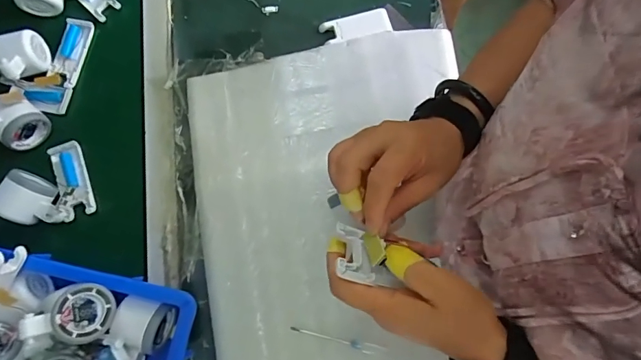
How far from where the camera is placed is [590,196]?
0.25m

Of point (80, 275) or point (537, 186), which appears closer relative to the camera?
point (537, 186)

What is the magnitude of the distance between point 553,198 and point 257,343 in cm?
38.8

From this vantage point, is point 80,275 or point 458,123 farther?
point 80,275

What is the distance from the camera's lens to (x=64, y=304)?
1.453ft

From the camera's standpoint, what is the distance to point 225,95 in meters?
0.58

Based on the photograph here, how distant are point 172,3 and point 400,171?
0.50 metres

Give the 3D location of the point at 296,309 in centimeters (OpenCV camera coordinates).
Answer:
(-2.9, 16.0, 52.9)

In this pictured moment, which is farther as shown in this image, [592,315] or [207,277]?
[207,277]

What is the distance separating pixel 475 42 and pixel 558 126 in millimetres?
1175

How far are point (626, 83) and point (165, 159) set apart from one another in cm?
51.8

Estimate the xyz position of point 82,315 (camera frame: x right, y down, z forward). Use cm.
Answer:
(-24.6, 13.9, 44.9)

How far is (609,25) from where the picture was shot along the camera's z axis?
230mm

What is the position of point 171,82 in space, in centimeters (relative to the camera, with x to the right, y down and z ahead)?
(-21.1, -13.9, 58.9)

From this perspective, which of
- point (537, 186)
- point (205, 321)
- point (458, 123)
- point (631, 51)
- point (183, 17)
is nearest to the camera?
point (631, 51)

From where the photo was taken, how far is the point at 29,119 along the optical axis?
55.3cm

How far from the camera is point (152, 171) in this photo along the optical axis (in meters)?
0.58

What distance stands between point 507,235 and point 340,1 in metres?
0.44

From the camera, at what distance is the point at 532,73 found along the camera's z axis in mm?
274

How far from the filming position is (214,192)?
1.805 ft

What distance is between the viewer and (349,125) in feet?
1.86

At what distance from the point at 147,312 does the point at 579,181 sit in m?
0.45

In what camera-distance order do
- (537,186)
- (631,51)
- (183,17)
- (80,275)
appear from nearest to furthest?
(631,51)
(537,186)
(80,275)
(183,17)
